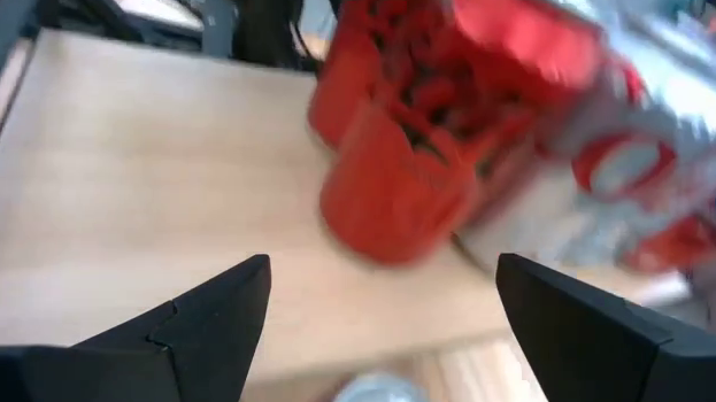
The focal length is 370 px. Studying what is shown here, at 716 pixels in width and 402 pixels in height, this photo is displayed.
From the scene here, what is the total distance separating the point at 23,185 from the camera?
0.13 meters

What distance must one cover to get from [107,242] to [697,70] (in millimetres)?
215

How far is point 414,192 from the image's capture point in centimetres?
14.1

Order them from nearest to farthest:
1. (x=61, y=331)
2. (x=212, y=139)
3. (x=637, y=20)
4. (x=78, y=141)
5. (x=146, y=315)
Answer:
(x=146, y=315), (x=61, y=331), (x=637, y=20), (x=78, y=141), (x=212, y=139)

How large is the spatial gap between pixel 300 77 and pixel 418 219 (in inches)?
5.93

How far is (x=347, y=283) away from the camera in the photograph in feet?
0.52

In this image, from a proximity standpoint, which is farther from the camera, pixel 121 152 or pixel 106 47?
pixel 106 47

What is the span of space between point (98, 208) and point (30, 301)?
39 mm

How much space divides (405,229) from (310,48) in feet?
1.65

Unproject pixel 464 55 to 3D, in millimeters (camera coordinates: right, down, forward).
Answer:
(31, -42, 107)

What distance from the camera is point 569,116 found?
0.13m

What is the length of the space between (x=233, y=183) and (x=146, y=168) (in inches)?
1.43

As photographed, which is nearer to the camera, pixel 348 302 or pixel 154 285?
pixel 154 285

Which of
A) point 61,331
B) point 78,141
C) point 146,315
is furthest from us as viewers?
point 78,141

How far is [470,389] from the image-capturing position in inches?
12.33

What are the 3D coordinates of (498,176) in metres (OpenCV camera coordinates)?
(0.056, -0.010, 0.148)

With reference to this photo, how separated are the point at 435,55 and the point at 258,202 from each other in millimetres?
100

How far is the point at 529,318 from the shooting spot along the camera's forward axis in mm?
90

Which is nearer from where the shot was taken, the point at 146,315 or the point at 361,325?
the point at 146,315

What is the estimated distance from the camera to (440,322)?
0.17m

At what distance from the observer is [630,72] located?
0.11 m

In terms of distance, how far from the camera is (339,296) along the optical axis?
15.3 cm

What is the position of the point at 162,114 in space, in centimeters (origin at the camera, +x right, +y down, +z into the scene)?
(-9.7, -4.3, 18.1)
